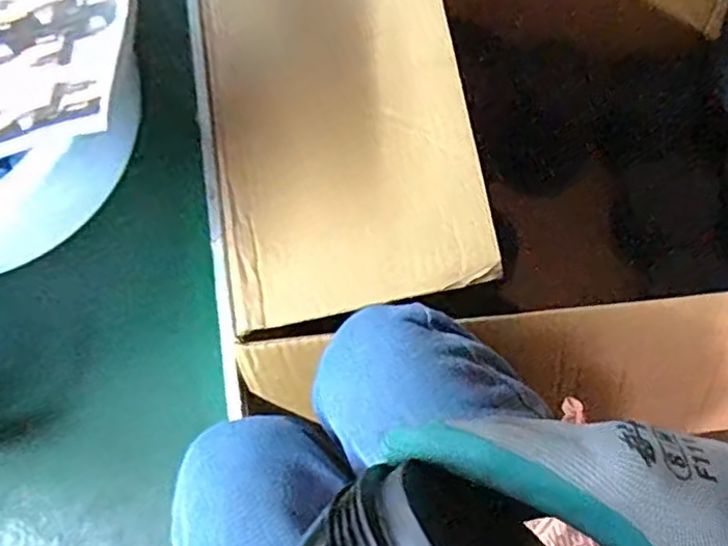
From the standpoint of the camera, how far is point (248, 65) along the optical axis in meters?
0.619

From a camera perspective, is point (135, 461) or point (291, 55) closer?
point (135, 461)

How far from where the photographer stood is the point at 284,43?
621 mm

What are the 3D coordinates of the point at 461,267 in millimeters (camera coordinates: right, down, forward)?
(76, -2, 516)

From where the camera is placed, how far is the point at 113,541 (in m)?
0.524

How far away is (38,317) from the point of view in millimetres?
576

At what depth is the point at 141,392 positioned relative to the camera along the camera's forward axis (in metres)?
0.577

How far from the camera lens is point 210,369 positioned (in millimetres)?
591

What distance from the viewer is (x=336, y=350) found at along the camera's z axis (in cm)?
42.9

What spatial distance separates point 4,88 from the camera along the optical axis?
0.526 meters

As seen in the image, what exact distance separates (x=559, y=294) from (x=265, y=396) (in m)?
0.471

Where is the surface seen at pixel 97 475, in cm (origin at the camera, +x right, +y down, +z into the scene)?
(-20.1, 16.0, 54.8)

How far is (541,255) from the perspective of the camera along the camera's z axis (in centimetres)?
87.6

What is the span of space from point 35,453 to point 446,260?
1.129ft

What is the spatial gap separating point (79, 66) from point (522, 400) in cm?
35.3

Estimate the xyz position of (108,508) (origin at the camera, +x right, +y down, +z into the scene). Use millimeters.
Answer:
(-191, 183, 538)

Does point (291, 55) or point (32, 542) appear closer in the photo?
point (32, 542)

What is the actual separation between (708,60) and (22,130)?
0.695 metres

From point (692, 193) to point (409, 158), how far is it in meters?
0.438

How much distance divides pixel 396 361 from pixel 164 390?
10.10 inches
